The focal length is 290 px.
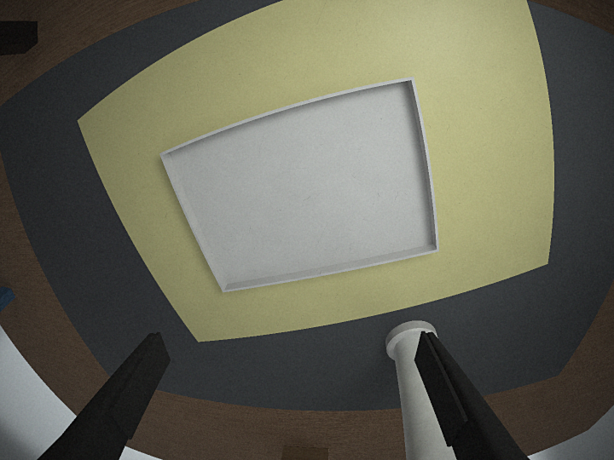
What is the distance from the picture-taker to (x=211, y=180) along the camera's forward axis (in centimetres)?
35.3

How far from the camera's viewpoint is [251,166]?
34.1cm

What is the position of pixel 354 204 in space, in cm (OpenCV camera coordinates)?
(5.8, -3.2, 35.1)

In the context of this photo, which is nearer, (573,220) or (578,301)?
(573,220)

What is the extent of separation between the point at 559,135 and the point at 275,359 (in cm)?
59.6

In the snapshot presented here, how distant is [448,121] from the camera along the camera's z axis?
0.296 m

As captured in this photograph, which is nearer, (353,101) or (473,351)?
(353,101)

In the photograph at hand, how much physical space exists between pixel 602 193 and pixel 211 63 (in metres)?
0.615

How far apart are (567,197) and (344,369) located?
0.489 metres

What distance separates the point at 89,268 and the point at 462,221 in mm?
652

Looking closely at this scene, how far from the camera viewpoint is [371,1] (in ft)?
0.797

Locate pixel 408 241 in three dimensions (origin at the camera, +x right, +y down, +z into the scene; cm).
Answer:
(13.5, 1.5, 36.7)

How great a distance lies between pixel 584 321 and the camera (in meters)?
0.419

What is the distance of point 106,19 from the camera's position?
779 millimetres

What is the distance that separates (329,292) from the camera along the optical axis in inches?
16.52

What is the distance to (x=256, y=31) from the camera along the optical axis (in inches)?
10.62

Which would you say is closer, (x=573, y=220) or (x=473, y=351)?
(x=573, y=220)
